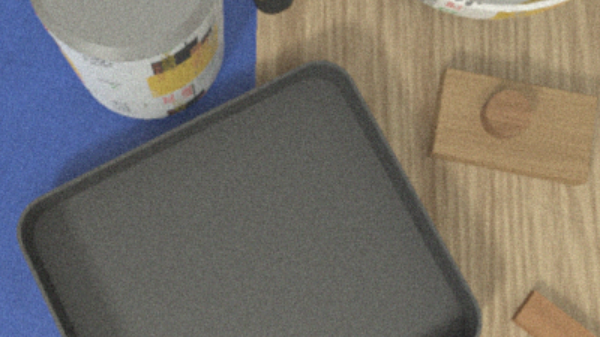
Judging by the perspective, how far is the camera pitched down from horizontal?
~80°.
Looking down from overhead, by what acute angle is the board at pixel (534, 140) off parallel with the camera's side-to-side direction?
~11°.
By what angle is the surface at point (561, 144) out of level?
~0°.
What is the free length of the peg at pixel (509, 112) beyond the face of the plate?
~1.1 cm.
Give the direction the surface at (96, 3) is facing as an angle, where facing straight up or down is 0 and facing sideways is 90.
~0°.
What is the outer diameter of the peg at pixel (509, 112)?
~2.1 cm.
